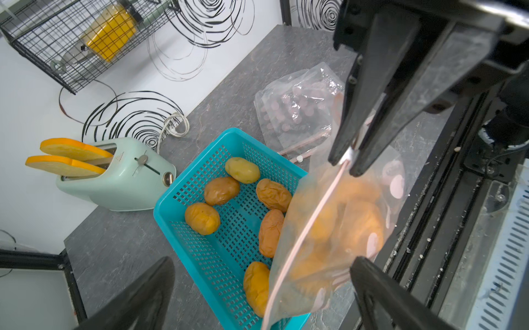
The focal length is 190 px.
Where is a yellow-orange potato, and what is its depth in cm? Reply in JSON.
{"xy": [223, 188], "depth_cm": 44.0}
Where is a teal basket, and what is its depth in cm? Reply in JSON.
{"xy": [215, 257], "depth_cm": 39.9}
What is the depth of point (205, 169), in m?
0.455
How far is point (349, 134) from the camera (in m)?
0.111
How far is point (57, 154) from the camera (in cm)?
40.6
